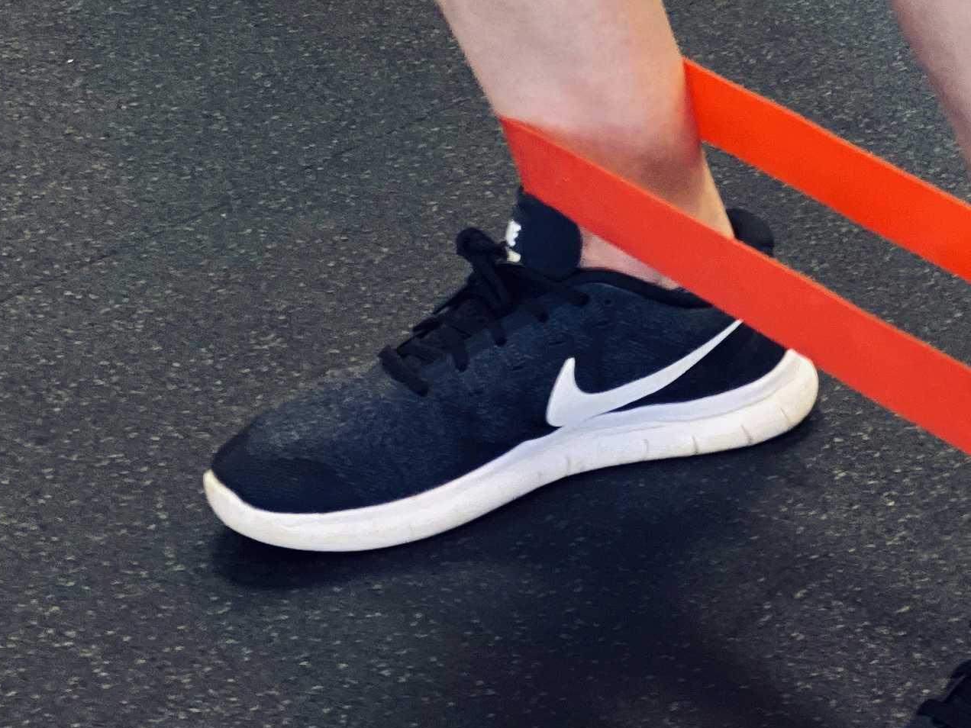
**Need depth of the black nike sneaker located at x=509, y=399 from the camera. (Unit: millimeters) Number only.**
1912

